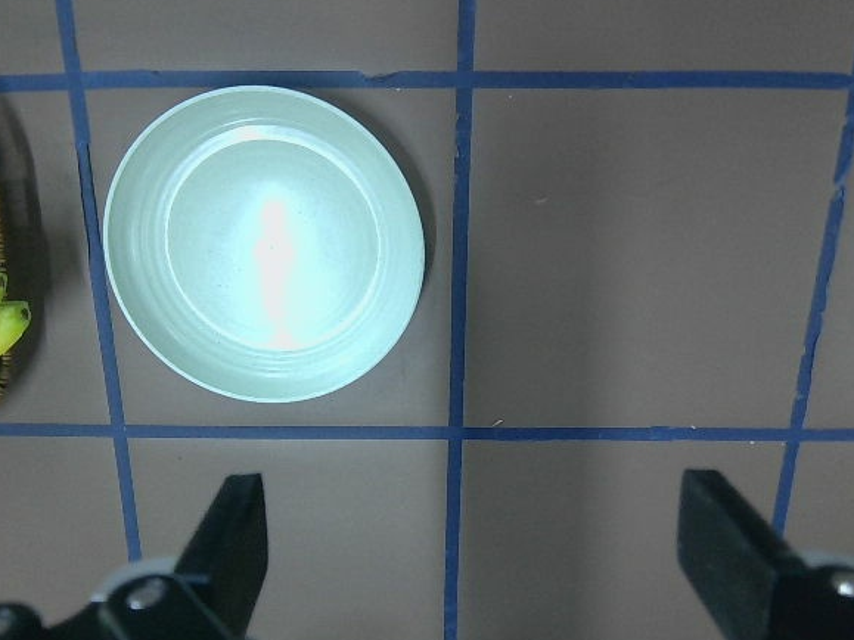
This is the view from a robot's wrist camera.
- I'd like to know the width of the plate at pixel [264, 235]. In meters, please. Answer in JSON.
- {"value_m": 0.196}
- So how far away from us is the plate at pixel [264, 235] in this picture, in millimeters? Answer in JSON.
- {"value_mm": 443}
